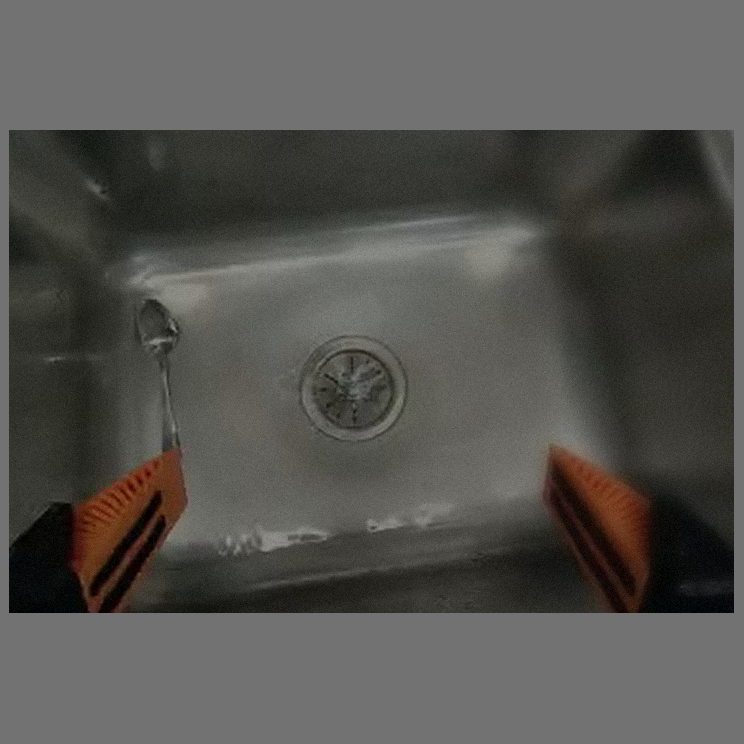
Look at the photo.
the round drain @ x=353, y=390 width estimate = 112mm
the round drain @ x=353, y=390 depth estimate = 490mm
